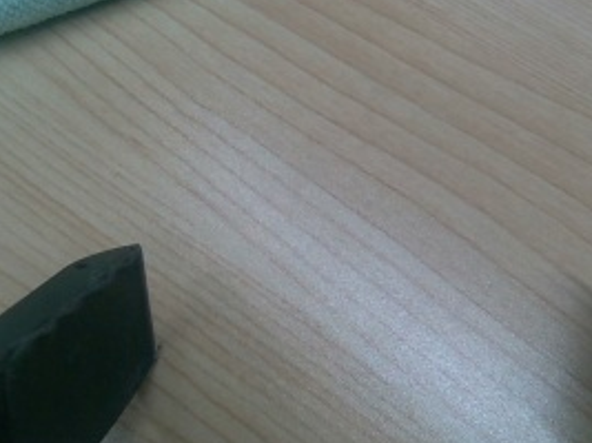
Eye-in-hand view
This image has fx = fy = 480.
Input: quick check: the surface at (444, 326) or the surface at (435, 96) closer to cam? Tell me briefly.
Output: That's the surface at (444, 326).
Input: What's the camera's distance to the surface at (256, 266) (centimetres)? Roughly is fine. Tell me briefly.
Output: 11 cm from the camera.
Input: what depth is the surface at (151, 251) at
Measure in centimetres. Roughly is fine. Tell me briefly.
Output: Depth: 11 cm.
Input: What's nearer the camera in this picture, the surface at (125, 342) or the surface at (353, 180)? Tell me briefly.
Output: Closer: the surface at (125, 342)
Input: Along the viewing direction, how far away is the surface at (300, 178) (centimetres)? Roughly is fine. Tell me briefly.
Output: Depth: 11 cm.
Input: Estimate the true distance between the surface at (435, 96) and the surface at (353, 180). Measure in centimetres. Roughly is fine. Tell me briefly.
Output: It comes to 3 cm.
Input: Quick check: how far is the surface at (151, 251) from the surface at (444, 326) (centimetres)? Roughly is fine. Tell me briefly.
Output: It's about 7 cm.
